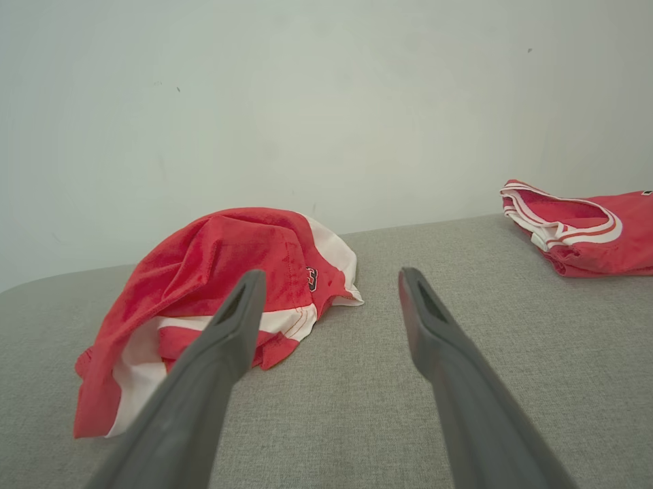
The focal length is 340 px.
Tell me which of the point at [157, 369] and the point at [7, 152] sits nearer to the lens. The point at [157, 369]
Is the point at [598, 437] or is the point at [292, 187] the farther one from the camera? The point at [292, 187]
Work out which of the point at [320, 422] and the point at [343, 81] is closer to the camera. The point at [320, 422]
Depth estimate for the point at [131, 153], please. [mm] 664 mm
How much is the distance from the point at [320, 422] to the point at [131, 153]? [mm] 655 mm
How far is it from the point at [7, 152] over to the point at [292, 187]? [mm] 596 mm
